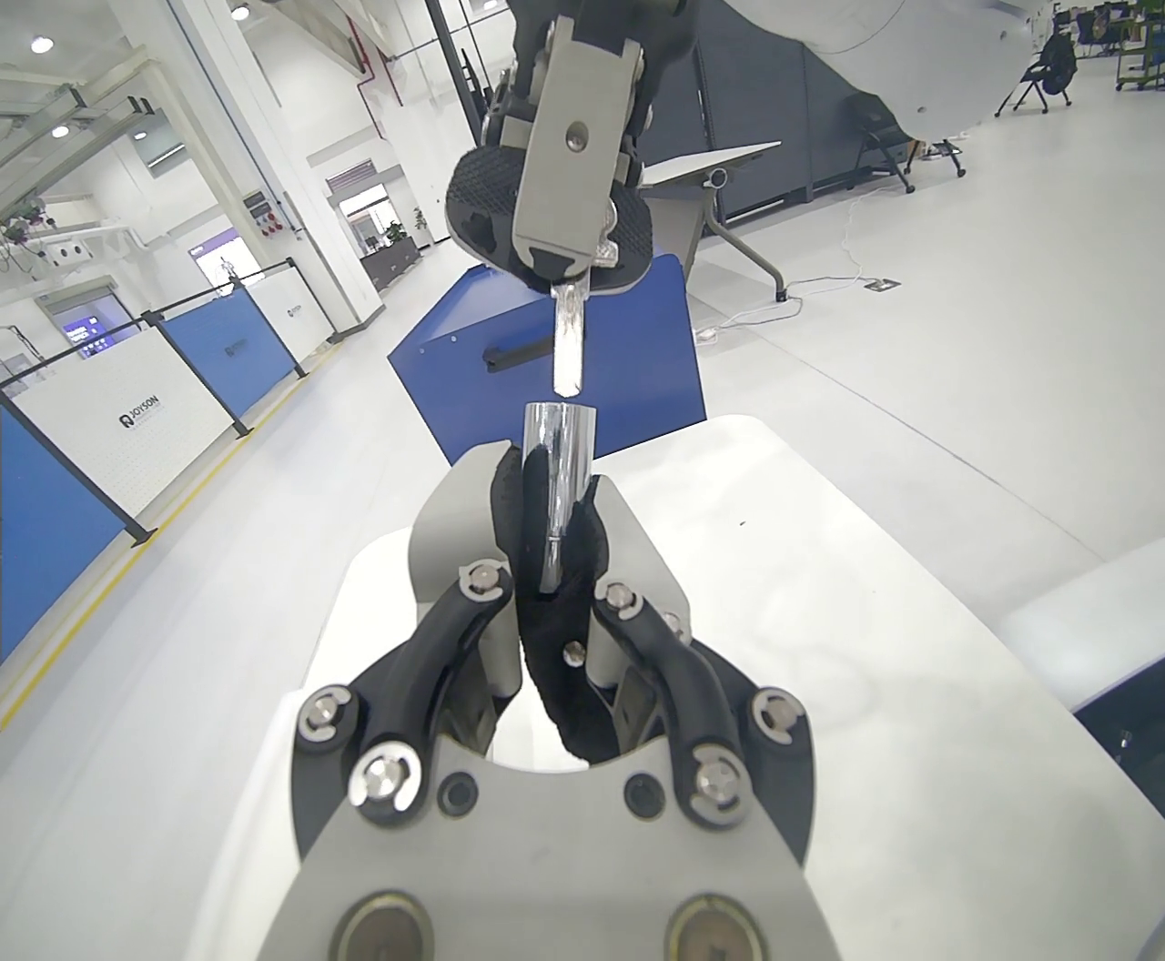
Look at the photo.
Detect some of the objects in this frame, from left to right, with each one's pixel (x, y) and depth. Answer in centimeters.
white barrier panel: [132, 416]; 287.7 cm
blue barrier panel: [227, 339]; 395.7 cm
white barrier panel: [282, 296]; 499.8 cm
blue box: [471, 367]; 60.7 cm
white folding table: [680, 193]; 215.8 cm
black office chair: [880, 131]; 326.9 cm

